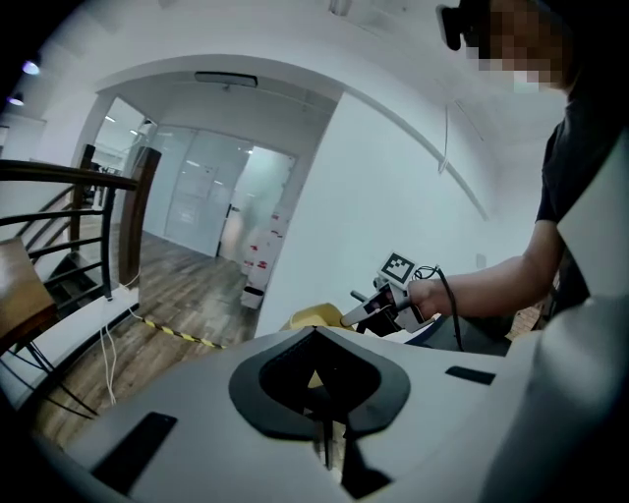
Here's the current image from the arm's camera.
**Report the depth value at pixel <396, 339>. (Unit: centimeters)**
127.1 centimeters

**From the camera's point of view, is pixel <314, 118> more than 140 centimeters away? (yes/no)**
yes

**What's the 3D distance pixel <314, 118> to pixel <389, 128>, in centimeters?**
216.5 centimeters

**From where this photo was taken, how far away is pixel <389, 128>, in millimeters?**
870 millimeters

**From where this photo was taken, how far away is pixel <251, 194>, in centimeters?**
254.3 centimeters

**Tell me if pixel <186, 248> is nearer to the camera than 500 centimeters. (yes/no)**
yes

